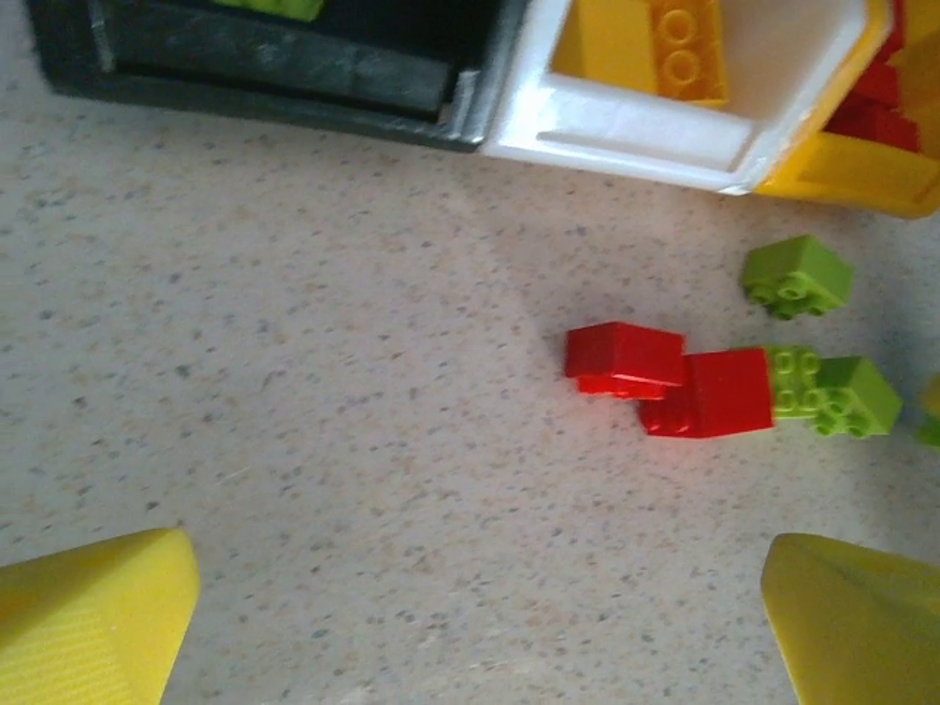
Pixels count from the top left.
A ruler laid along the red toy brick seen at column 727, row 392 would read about 5.0 cm.
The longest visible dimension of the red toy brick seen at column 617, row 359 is 4.3 cm.
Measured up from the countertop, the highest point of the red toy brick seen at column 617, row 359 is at 3.1 cm.
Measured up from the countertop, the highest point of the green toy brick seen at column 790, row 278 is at 3.2 cm.
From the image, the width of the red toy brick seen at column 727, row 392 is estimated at 3.1 cm.
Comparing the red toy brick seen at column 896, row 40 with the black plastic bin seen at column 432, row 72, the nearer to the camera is the black plastic bin.
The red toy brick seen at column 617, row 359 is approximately 2.6 cm in width.
